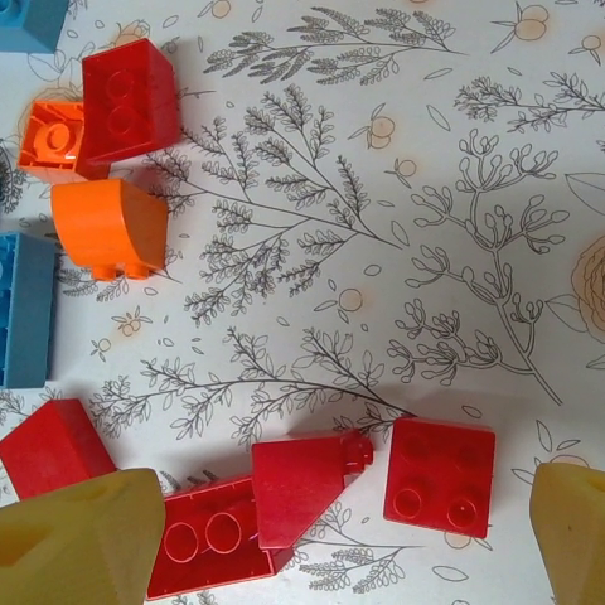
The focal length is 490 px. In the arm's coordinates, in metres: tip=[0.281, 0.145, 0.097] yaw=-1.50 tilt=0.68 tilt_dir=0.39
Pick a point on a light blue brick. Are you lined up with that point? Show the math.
Light blue brick: pixel (0, 334)
Going straight down, the gripper lands at: (396, 455)
Error right in the image ≈ -0.165 m
Error up in the image ≈ 0.047 m
Image right, in the arm's axes = (cos(yaw), sin(yaw)) = (cos(-1.50), sin(-1.50)) = (0.071, -0.997)
Image up, in the arm's axes = (-sin(yaw), cos(yaw)) = (0.997, 0.071)
Move = error right × image right + error up × image up = -0.165 × (0.071, -0.997) + 0.047 × (0.997, 0.071) = (0.035, 0.168) m
New position = tip + move = (0.281, 0.145) + (0.035, 0.168) = (0.316, 0.313) m
Distance to move = √(0.035² + 0.168²) = 0.172 m
Lined up (within 0.02 m)? 0.172 ≥ 0.02, so no
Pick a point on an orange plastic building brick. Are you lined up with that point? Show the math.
Orange plastic building brick: pixel (109, 223)
Going straight down, the gripper lands at: (396, 455)
Error right in the image ≈ -0.103 m
Error up in the image ≈ 0.084 m
Image right, in the arm's axes = (cos(yaw), sin(yaw)) = (cos(-1.50), sin(-1.50)) = (0.071, -0.997)
Image up, in the arm's axes = (-sin(yaw), cos(yaw)) = (0.997, 0.071)
Move = error right × image right + error up × image up = -0.103 × (0.071, -0.997) + 0.084 × (0.997, 0.071) = (0.076, 0.109) m
New position = tip + move = (0.281, 0.145) + (0.076, 0.109) = (0.357, 0.254) m
Distance to move = √(0.076² + 0.109²) = 0.133 m
Lined up (within 0.02 m)? 0.133 ≥ 0.02, so no
